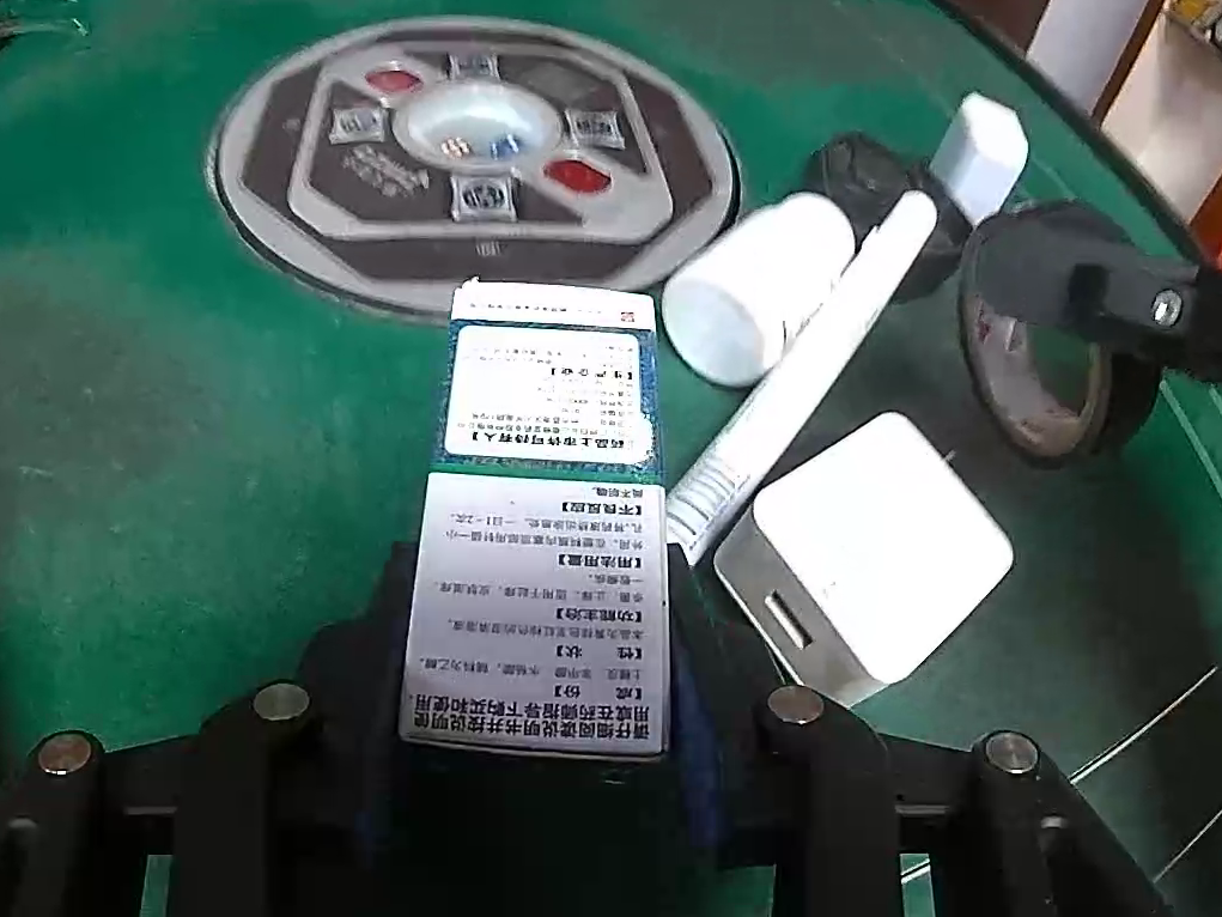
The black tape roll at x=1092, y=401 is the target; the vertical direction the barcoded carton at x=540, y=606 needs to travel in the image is up.
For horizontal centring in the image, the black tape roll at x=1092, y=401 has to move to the left.
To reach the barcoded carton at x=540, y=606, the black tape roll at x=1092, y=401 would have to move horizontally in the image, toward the left.
